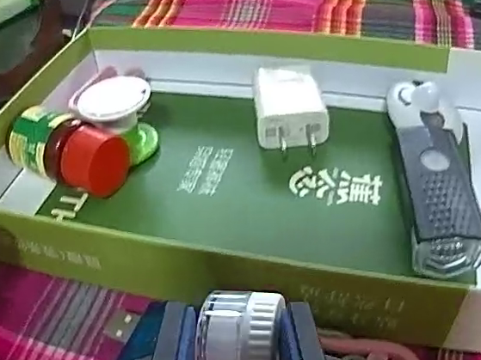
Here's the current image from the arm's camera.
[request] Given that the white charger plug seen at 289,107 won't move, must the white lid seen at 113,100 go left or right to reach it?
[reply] Right
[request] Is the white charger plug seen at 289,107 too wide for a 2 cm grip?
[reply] Yes
